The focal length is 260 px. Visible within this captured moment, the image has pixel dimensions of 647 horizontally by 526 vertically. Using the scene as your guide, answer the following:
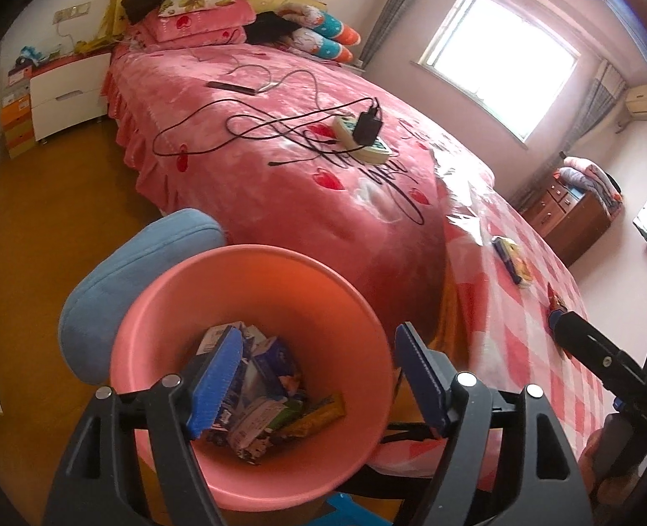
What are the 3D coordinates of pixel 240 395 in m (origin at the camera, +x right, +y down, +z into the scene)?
(-0.095, 0.154, 0.259)

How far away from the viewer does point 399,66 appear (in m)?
2.144

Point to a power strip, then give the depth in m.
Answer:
[370,154], 0.512 m

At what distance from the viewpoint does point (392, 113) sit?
3.202 feet

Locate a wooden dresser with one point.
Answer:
[569,214]

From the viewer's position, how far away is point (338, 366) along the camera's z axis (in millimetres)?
260

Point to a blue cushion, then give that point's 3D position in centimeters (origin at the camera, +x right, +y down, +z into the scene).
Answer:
[125,276], at (-18.4, 1.3, 18.7)

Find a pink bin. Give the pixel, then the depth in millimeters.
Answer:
(255, 281), 246 millimeters

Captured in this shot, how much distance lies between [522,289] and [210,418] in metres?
0.348

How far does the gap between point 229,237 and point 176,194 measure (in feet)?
0.746

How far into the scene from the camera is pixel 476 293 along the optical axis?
0.168 m

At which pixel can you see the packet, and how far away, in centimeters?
(512, 258), 26.5 centimeters

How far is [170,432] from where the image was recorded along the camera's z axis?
0.155ft

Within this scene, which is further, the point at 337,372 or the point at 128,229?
the point at 128,229

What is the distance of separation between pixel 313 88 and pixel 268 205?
730mm

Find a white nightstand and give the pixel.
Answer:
[66,92]

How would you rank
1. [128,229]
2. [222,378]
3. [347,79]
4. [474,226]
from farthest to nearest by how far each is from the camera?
[347,79] → [128,229] → [474,226] → [222,378]

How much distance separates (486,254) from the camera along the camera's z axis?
201 mm

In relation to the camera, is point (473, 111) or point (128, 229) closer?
point (128, 229)

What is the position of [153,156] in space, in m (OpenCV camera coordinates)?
(-0.421, -0.265, 0.497)

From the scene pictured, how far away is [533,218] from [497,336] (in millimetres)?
2176

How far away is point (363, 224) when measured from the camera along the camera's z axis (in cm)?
33.7

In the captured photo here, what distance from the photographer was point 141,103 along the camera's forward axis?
0.495 meters
